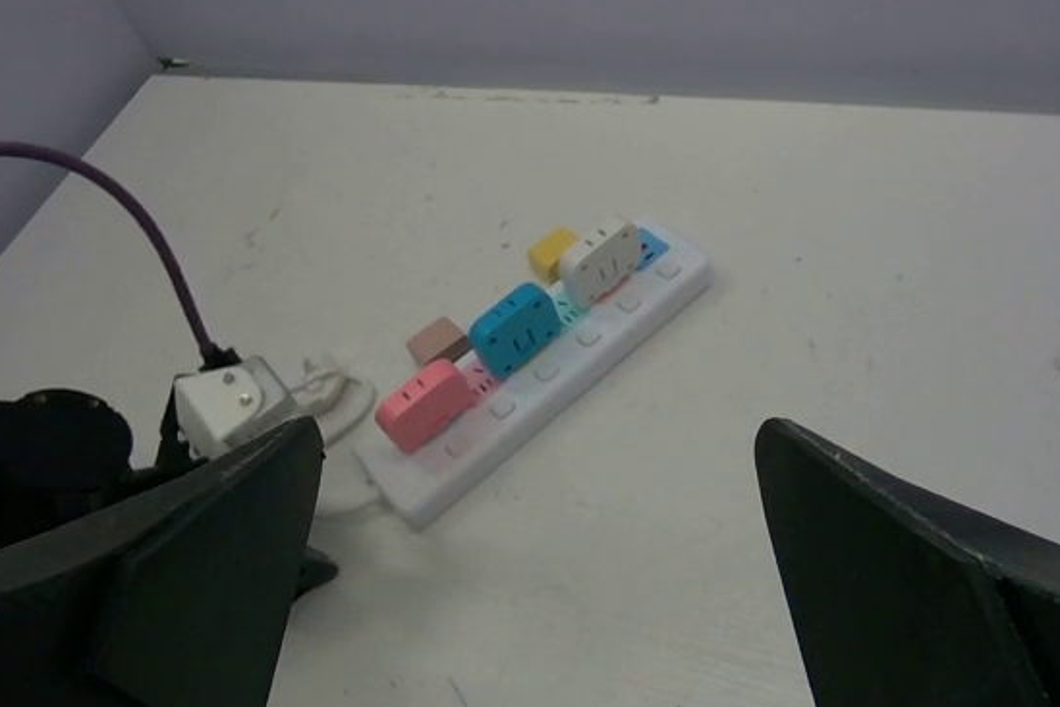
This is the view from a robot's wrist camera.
Prompt: pos of the white plug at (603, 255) relative to cam, x right, y down, z forward, in cm
Response: [4.3, -6.5, 56.2]

Prompt: What is the 3D position of the long white power strip relative to the camera, given as x, y, z in cm with axes x right, y down, z forward?
Response: [-8.5, 9.7, 53.8]

